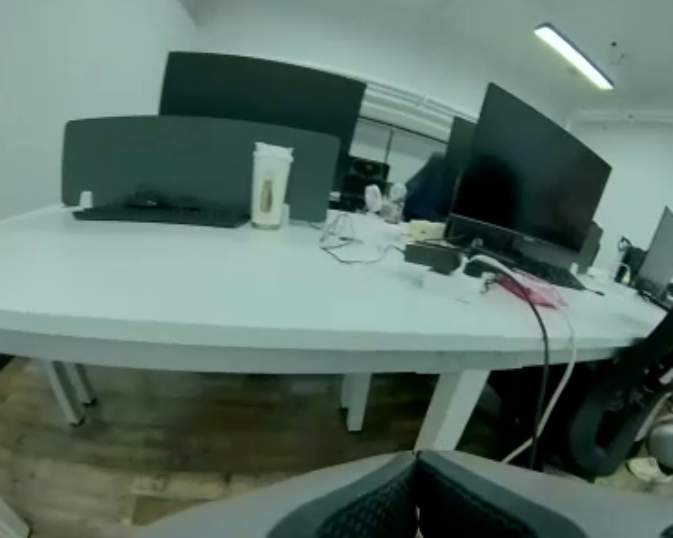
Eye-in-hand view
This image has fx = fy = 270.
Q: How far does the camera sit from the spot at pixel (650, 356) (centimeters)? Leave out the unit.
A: 30.0
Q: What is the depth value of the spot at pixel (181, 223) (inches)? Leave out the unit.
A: 25.0
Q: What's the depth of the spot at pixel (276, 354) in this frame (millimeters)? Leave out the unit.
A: 274
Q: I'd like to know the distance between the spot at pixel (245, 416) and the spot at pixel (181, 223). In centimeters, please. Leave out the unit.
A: 77.0
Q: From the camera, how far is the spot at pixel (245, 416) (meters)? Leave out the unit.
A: 1.004
